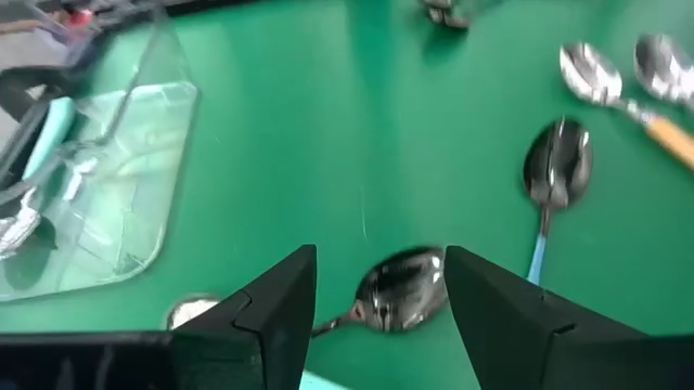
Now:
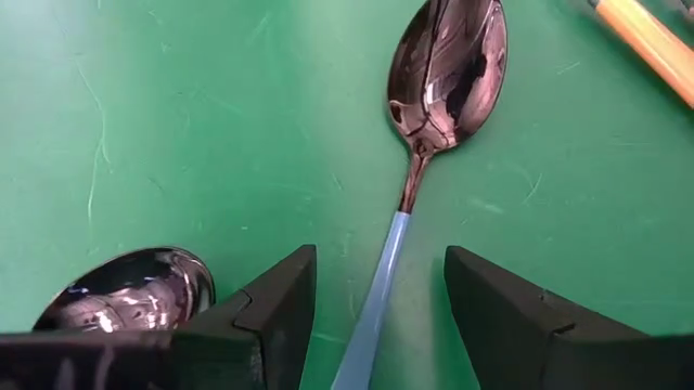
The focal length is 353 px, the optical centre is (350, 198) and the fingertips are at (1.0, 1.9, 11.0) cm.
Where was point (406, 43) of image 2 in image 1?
[533, 151]
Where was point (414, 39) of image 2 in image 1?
[539, 149]
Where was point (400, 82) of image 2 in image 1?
[531, 170]
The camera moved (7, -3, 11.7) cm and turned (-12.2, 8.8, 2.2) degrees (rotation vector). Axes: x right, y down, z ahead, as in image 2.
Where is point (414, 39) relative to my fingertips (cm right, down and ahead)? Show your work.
Same point in image 1: (539, 149)
Lens distortion: too large to triangulate
Estimated depth ≈ 12.7 cm
Right of the camera = (x − centre x) × depth ÷ focal length = (414 − 350) × 12.7 ÷ 353 = 2.3 cm
Down from the camera = (y − centre y) × depth ÷ focal length = (39 − 198) × 12.7 ÷ 353 = -5.7 cm
Offset = (right, down, depth) − fingertips = (2.3, -5.7, 12.7) − (1.0, 1.9, 11.0) = (1.3, -7.6, 1.7) cm
Would the fingertips close on that exact spot? no
